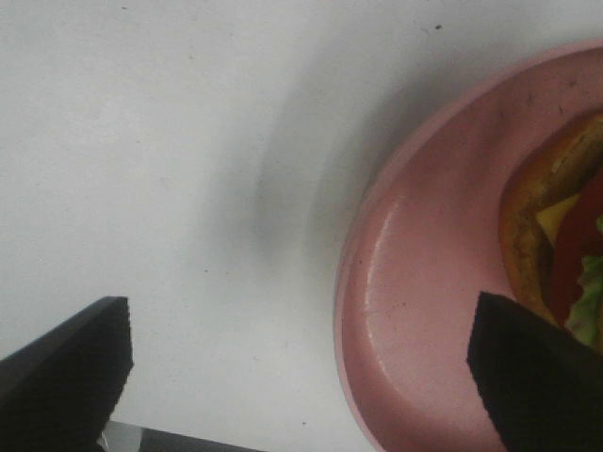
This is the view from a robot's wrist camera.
Query: As the image shows it, is the burger at (x=556, y=236) left or right of the pink plate at (x=415, y=312)? Answer in JSON.
Result: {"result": "right"}
Query: In the image, to move the burger at (x=556, y=236) to the pink plate at (x=415, y=312), is the direction down or up? Answer in JSON.
Result: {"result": "down"}
Query: Would the fingertips end up beyond the burger at (x=556, y=236) if the gripper moved forward exactly 0.09 meters? Answer in JSON.
Result: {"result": true}
